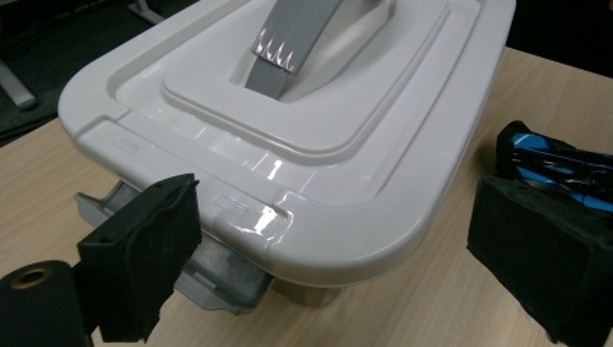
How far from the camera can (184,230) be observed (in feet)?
0.27

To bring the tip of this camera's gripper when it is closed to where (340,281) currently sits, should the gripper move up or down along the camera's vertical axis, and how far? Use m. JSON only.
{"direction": "down", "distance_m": 0.026}

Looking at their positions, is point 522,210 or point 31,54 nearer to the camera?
point 522,210

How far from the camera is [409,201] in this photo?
0.10 metres

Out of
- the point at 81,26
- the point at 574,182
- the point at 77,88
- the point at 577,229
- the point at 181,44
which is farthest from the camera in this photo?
the point at 81,26

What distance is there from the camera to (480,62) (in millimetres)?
161

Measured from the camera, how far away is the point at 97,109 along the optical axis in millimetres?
138

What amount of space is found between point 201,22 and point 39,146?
23.7 cm

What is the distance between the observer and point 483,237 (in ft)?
0.28

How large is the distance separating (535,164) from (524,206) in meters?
0.22

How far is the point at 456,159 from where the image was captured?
11.5cm

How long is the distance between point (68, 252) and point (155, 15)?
1.87 metres

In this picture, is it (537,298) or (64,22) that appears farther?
(64,22)

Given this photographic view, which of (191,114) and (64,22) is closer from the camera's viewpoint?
(191,114)

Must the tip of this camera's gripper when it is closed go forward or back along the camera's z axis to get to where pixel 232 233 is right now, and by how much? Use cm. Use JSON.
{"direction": "back", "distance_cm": 1.7}

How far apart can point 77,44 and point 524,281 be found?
209.9 cm

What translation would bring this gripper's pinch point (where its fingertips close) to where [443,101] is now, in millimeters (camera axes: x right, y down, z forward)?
(52, -39, 30)

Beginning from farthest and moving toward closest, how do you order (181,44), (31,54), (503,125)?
1. (31,54)
2. (503,125)
3. (181,44)

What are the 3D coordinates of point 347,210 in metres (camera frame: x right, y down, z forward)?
(0.014, 0.012, 0.100)

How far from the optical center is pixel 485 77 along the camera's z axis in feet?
0.49

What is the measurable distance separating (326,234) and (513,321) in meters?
0.18

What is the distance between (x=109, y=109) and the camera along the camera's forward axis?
13.9 centimetres

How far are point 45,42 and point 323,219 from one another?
2162 mm

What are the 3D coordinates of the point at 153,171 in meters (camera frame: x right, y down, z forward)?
(-0.054, 0.000, 0.112)

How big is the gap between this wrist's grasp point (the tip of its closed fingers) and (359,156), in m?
0.02

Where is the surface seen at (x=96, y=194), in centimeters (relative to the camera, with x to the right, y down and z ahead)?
(-18.0, 1.9, 26.7)

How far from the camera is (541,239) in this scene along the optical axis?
0.07 m
